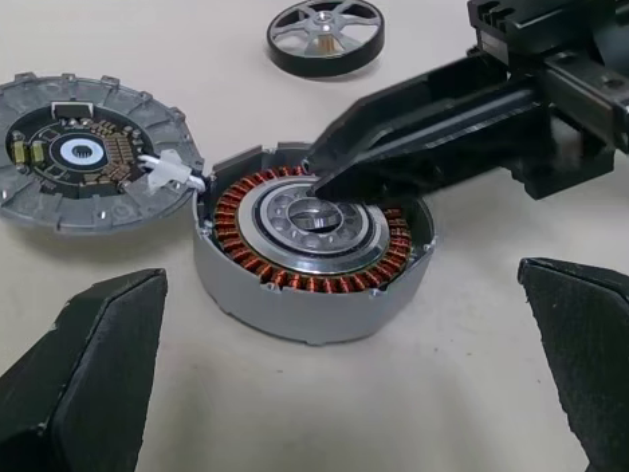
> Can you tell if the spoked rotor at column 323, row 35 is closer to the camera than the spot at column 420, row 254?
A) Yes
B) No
B
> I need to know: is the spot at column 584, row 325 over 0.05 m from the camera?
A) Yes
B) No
A
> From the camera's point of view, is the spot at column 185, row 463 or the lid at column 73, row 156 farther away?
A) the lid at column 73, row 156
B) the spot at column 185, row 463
A
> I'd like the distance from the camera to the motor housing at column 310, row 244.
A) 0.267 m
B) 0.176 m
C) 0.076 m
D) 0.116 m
B
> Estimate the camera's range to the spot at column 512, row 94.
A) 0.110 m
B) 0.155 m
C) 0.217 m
B
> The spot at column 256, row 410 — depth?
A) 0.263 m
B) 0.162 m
B
